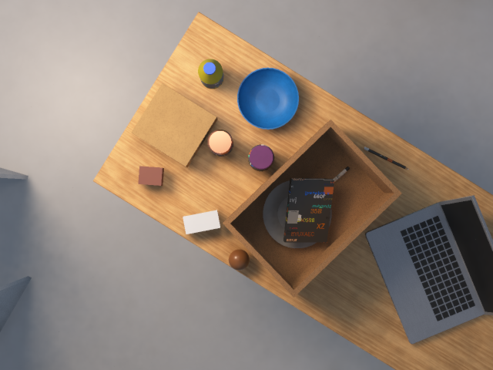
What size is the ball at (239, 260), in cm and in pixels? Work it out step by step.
Actual size ≈ 5.5 cm
Edges: (239, 249), (239, 270)
Size in pixels = 270 − 249 = 21 px
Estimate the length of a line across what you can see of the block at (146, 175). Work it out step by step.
Actual size ≈ 6.3 cm
Edges: (138, 175), (162, 176)
Size in pixels = √((162 − 138)² + (176 − 175)²) = 24 px
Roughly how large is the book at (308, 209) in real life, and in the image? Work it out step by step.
Actual size ≈ 17.3 cm
Edges: (305, 241), (312, 178)
Size in pixels = √((312 − 305)² + (241 − 178)²) = 63 px
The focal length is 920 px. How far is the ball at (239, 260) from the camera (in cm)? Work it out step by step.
Distance = focal length × actual size ÷ size in pixels = 920 × 5.5 ÷ 21 = 241.0 cm
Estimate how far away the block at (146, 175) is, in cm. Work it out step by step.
Distance = focal length × actual size ÷ size in pixels = 920 × 6.3 ÷ 24 = 241.5 cm
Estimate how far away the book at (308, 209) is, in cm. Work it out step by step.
Distance = focal length × actual size ÷ size in pixels = 920 × 17.3 ÷ 63 = 252.6 cm
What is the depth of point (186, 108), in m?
2.416
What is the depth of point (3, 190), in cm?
340.2
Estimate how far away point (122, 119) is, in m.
3.404
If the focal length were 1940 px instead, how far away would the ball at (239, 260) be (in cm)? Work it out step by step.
Distance = focal length × actual size ÷ size in pixels = 1940 × 5.5 ÷ 21 = 508.1 cm
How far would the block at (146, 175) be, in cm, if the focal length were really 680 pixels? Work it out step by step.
Distance = focal length × actual size ÷ size in pixels = 680 × 6.3 ÷ 24 = 178.5 cm
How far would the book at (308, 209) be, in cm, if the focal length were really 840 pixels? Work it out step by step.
Distance = focal length × actual size ÷ size in pixels = 840 × 17.3 ÷ 63 = 230.7 cm
